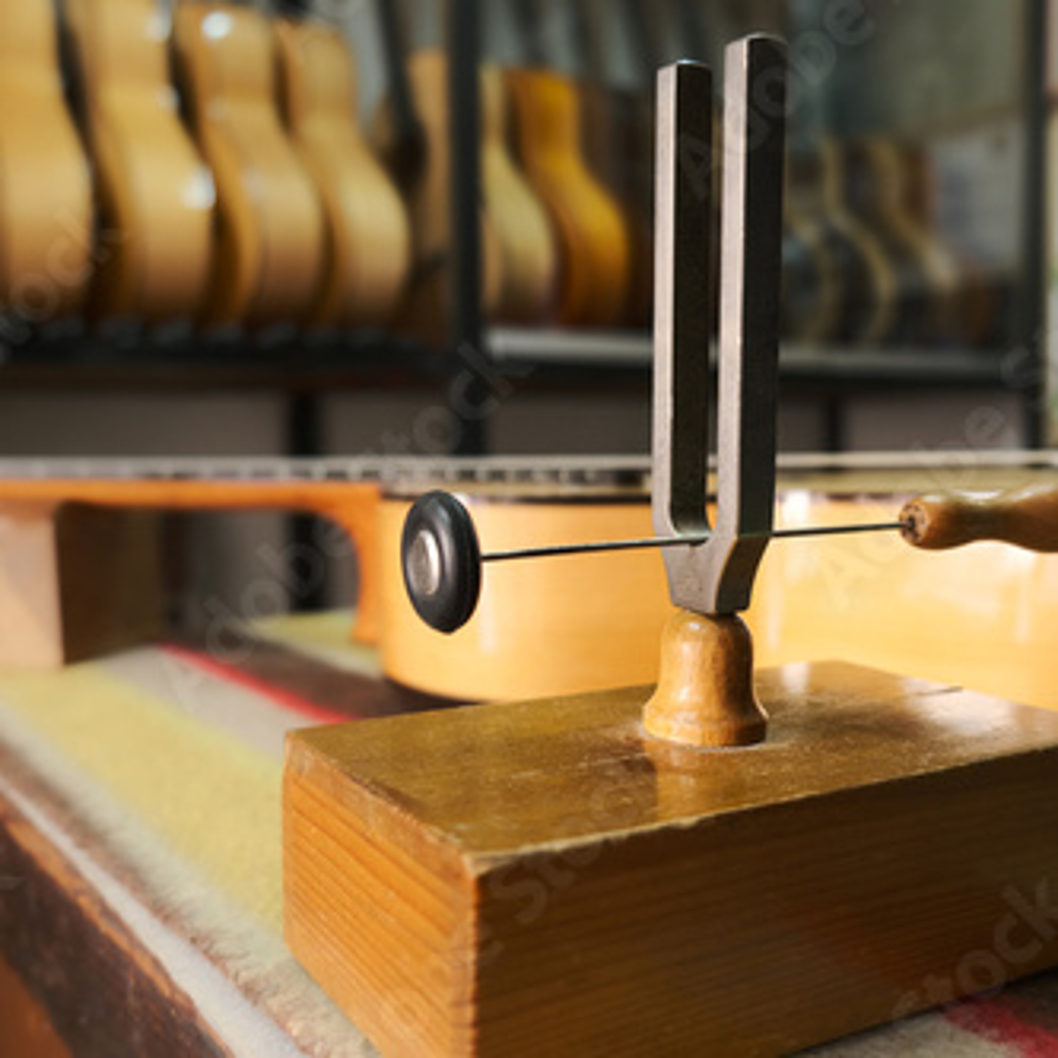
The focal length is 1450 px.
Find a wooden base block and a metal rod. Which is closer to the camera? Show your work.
Wooden base block: pixel (691, 868), depth ≈ 29.6 cm
Metal rod: pixel (684, 541), depth ≈ 33.6 cm
Compare the depths: 29.6 < 33.6
Closer to the camera: wooden base block
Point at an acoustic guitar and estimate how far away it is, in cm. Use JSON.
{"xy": [627, 592], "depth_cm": 51.1}
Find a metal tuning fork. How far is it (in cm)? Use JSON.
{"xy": [745, 417], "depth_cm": 32.5}
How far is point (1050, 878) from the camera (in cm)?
33.5
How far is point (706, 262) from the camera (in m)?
0.34
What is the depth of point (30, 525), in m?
0.68
